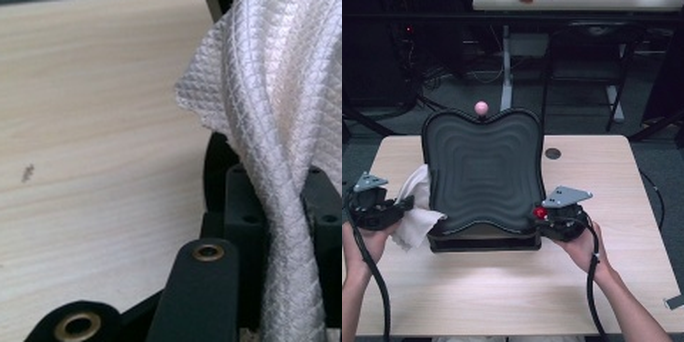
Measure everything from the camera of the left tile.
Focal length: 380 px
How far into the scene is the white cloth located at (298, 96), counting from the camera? 9.5 cm
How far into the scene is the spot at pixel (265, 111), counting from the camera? 9.1 cm
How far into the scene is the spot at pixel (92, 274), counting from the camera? 25.6 cm
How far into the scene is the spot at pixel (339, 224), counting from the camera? 7.5 cm
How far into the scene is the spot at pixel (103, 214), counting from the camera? 28.1 cm
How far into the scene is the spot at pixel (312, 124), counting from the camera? 9.5 cm
